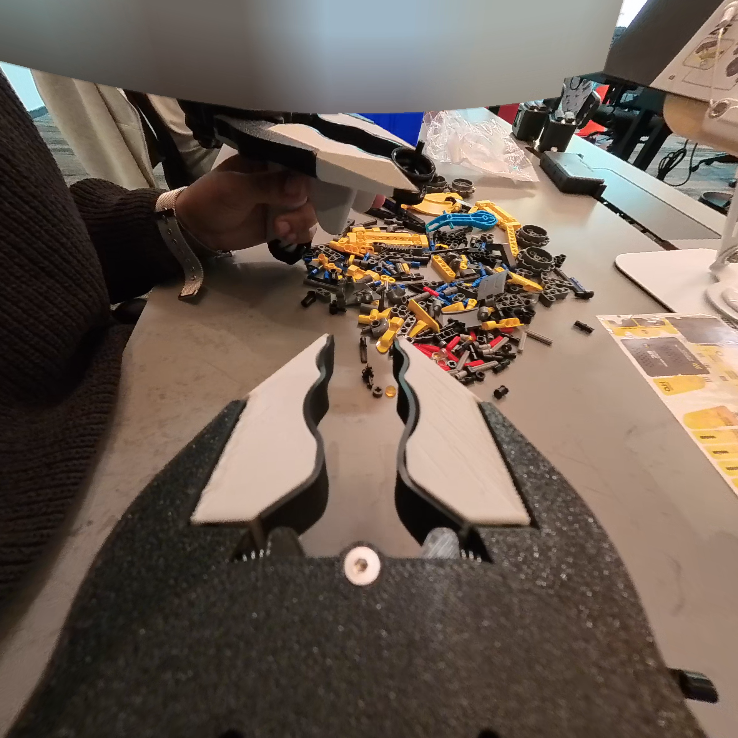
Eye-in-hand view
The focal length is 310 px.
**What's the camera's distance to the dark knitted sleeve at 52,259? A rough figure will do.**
185 millimetres

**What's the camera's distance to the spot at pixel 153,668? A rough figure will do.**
41 millimetres

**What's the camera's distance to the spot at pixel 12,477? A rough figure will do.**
155 millimetres

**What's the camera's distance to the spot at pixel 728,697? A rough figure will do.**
131 millimetres

